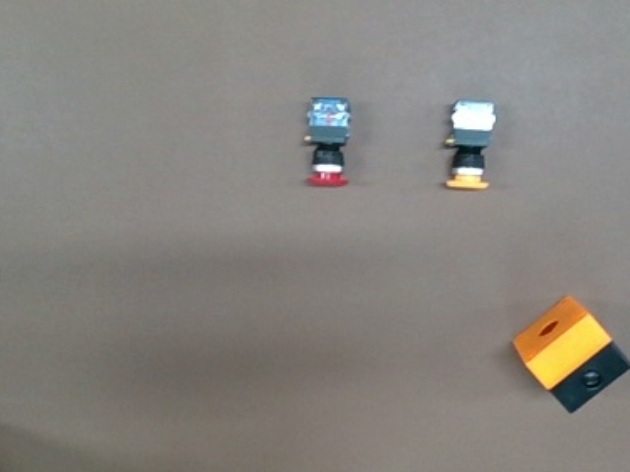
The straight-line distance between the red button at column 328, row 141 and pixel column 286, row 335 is 197 mm.
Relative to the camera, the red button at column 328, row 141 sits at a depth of 603 mm.
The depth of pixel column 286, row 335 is 657 mm.
